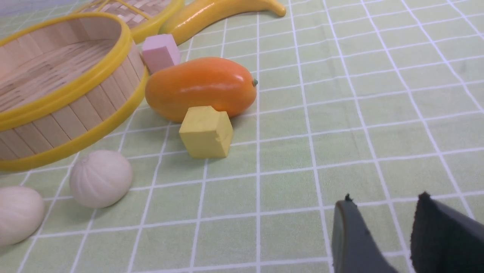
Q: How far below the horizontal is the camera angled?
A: 42°
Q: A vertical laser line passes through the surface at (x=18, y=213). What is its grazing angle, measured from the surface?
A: 25°
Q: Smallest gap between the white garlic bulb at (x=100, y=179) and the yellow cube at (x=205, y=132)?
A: 5.0 centimeters
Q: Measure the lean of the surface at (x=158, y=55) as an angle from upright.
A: 7°
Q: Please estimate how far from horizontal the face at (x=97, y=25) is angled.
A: 81°
